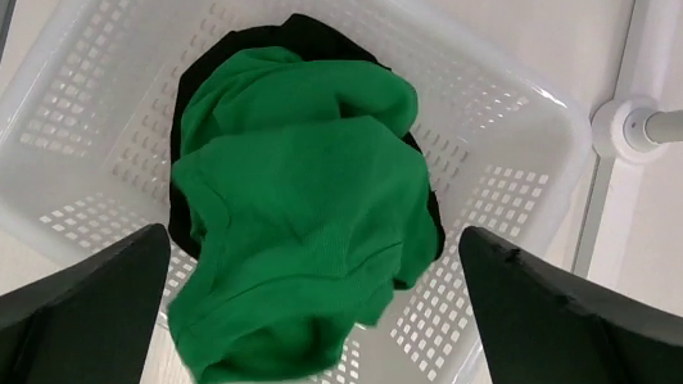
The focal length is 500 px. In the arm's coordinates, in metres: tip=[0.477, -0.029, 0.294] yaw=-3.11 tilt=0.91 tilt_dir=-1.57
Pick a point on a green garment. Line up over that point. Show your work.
Green garment: at (298, 177)
Going straight down, the gripper lands at: (307, 210)
Gap right in the picture ≈ -0.006 m
Gap up in the picture ≈ 0.020 m
Picture right, in the arm's axes = (cos(yaw), sin(yaw)) = (cos(-3.11), sin(-3.11)) = (-1.000, -0.032)
Picture up, in the arm's axes = (-sin(yaw), cos(yaw)) = (0.032, -1.000)
Move = gap right · picture right + gap up · picture up = -0.006 · (-1.000, -0.032) + 0.020 · (0.032, -1.000) = (0.007, -0.020) m
Target = tip + move = (0.477, -0.029) + (0.007, -0.020) = (0.484, -0.049) m
Length of the move = √(0.007² + (-0.020)²) = 0.021 m
Lined up before moving (within 0.02 m)? 0.021 ≥ 0.02, so no
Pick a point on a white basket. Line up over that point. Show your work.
White basket: at (67, 100)
Going straight down, the gripper lands at: (307, 210)
Gap right in the picture ≈ -0.170 m
Gap up in the picture ≈ 0.072 m
Picture right, in the arm's axes = (cos(yaw), sin(yaw)) = (cos(-3.11), sin(-3.11)) = (-1.000, -0.032)
Picture up, in the arm's axes = (-sin(yaw), cos(yaw)) = (0.032, -1.000)
Move = gap right · picture right + gap up · picture up = -0.170 · (-1.000, -0.032) + 0.072 · (0.032, -1.000) = (0.172, -0.067) m
Target = tip + move = (0.477, -0.029) + (0.172, -0.067) = (0.649, -0.096) m
Length of the move = √(0.172² + (-0.067)²) = 0.185 m
Lined up before moving (within 0.02 m)? 0.185 ≥ 0.02, so no
